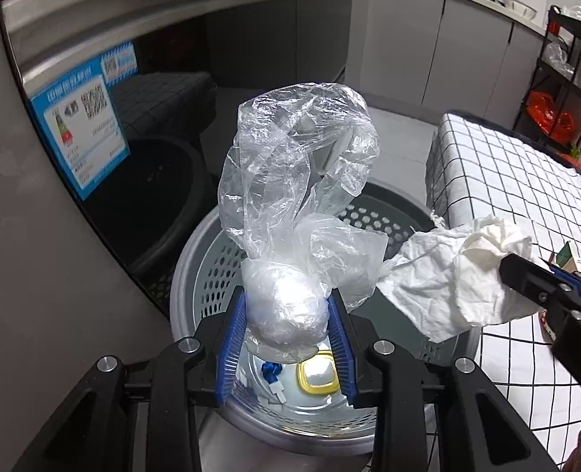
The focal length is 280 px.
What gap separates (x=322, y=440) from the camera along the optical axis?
5.46 inches

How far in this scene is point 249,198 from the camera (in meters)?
0.13

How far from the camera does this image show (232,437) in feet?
1.58

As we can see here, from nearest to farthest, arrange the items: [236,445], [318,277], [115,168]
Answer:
[318,277] → [115,168] → [236,445]

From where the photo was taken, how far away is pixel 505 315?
12.3 cm

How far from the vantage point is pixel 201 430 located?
1.590ft

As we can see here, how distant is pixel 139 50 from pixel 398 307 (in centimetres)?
22.8

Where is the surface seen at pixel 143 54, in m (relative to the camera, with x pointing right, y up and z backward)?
(-0.089, 0.109, -0.123)

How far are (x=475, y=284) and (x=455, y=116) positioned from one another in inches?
19.28

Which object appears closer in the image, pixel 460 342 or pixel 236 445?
pixel 460 342

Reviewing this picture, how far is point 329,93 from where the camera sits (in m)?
0.13

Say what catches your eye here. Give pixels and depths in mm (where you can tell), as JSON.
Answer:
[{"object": "yellow-rimmed lid", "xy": [318, 376]}, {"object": "crumpled clear plastic bag", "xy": [291, 175]}, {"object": "grey perforated trash basket", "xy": [205, 275], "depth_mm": 248}, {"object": "tissue", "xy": [444, 279], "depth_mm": 146}]

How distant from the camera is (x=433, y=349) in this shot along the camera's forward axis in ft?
0.74

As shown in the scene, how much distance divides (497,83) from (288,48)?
1.28m

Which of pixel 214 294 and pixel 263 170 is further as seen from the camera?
pixel 214 294

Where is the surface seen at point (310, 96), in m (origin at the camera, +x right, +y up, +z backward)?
(0.011, 0.071, -0.127)

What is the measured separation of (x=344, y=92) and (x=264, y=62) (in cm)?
20.8

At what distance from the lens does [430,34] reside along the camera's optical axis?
91.1cm
